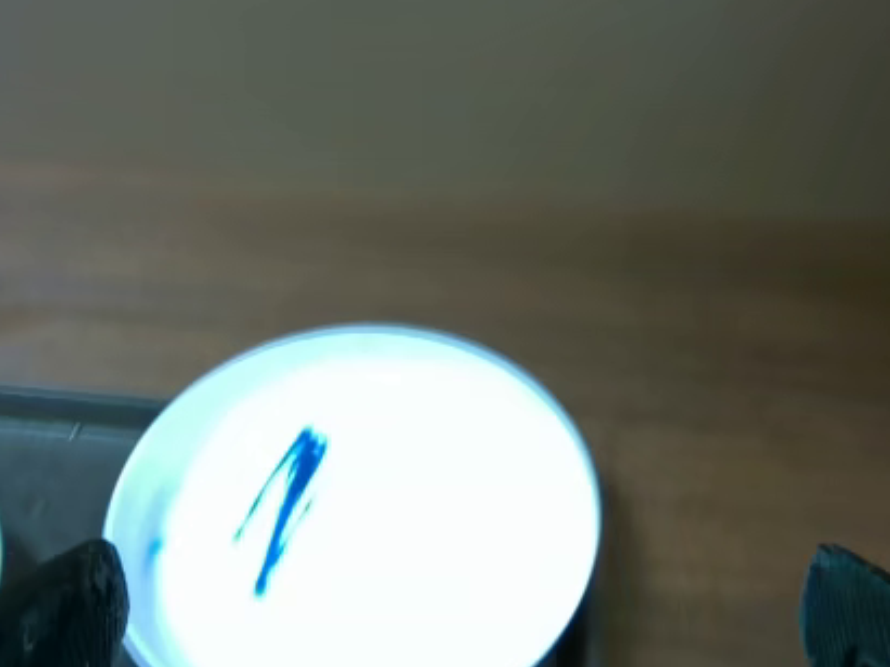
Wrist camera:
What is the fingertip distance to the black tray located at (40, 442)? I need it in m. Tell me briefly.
The black tray located at (40, 442) is located 0.30 meters from the end effector's fingertips.
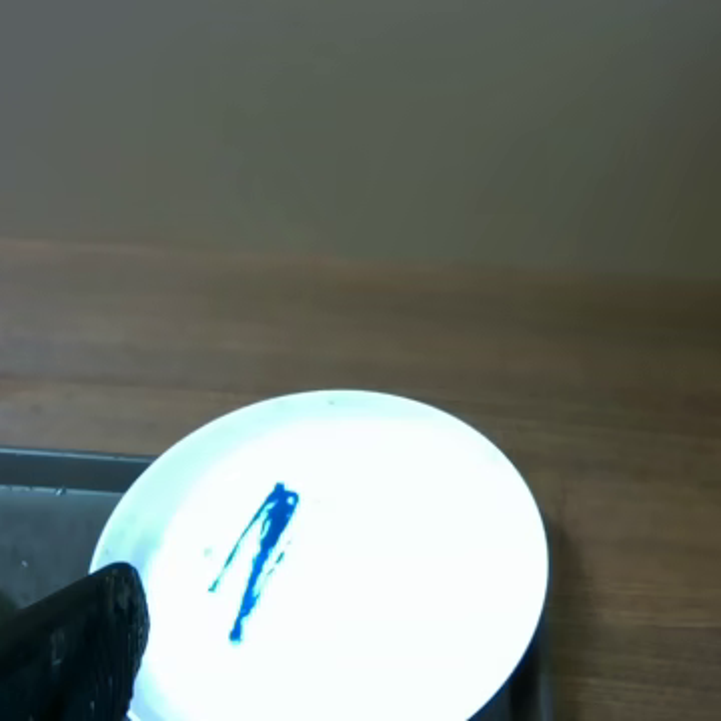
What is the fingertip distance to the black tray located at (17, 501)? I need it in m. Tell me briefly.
The black tray located at (17, 501) is located 0.32 meters from the end effector's fingertips.
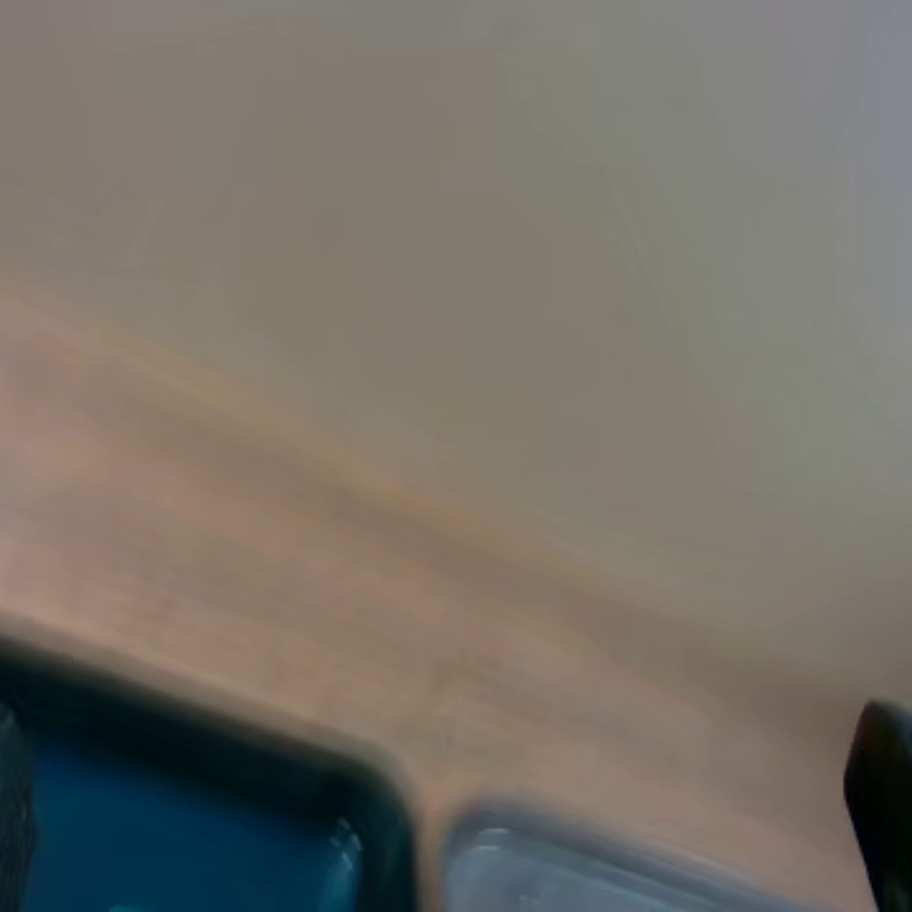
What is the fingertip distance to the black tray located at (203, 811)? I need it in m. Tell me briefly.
The black tray located at (203, 811) is located 0.24 meters from the end effector's fingertips.
